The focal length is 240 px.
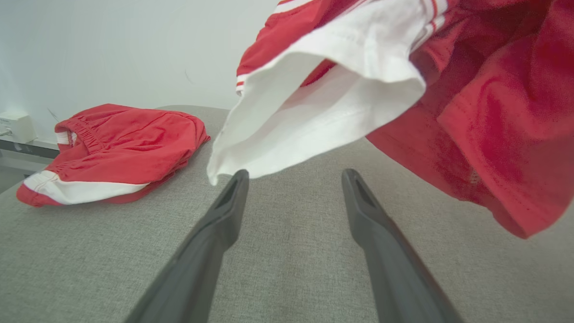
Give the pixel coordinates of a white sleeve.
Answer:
(316,107)

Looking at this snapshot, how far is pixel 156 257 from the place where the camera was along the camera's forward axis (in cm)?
19.9

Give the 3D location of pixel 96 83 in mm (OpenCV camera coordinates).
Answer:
(-552, -227, 676)

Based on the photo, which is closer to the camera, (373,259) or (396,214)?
(373,259)

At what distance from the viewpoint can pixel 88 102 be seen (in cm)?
70.3

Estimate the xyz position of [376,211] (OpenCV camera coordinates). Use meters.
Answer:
(0.031, 0.018, 0.080)

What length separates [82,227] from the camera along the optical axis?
21.3 centimetres

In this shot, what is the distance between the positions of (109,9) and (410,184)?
0.80 m

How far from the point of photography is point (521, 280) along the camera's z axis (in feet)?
0.71

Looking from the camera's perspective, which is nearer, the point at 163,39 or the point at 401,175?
the point at 401,175

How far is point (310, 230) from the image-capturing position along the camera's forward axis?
237mm

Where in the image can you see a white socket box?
[13, 126]

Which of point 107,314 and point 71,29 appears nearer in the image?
point 107,314

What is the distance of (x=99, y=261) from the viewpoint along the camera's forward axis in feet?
0.62

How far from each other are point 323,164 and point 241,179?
0.822 ft

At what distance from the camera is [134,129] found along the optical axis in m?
0.33

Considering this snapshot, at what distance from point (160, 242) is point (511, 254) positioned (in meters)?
0.37

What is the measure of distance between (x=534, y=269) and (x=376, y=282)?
0.30m

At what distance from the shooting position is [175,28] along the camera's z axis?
0.60 metres
